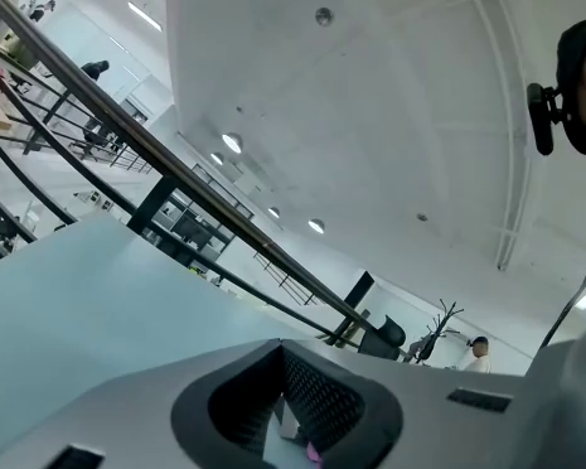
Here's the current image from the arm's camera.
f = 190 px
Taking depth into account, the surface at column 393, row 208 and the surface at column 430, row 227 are 0.84 m apart.
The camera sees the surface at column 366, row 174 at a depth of 3.45 m.
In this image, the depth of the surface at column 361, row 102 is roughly 2.41 m.
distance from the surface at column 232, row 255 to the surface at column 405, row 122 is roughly 7.01 m
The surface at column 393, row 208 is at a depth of 3.66 m.
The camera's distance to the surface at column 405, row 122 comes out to 2.26 m.
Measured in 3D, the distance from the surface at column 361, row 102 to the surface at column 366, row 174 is 1.36 m.
